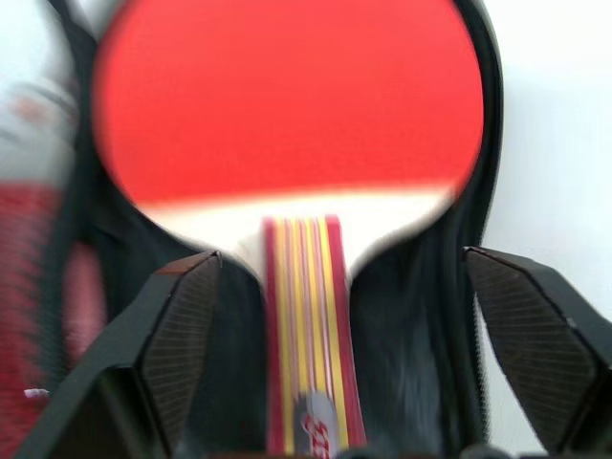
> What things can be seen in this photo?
A table tennis paddle in a black case, a blurry red item at the left, and two dark gripper fingers on a white surface.
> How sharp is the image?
Soft and blurry, especially at the left.
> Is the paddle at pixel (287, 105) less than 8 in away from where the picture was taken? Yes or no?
Yes.
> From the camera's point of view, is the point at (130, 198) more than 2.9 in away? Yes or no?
Yes.
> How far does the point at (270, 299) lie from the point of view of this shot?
About 5.2 in from the camera.
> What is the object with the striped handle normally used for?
It is used for hitting the ball in table tennis.
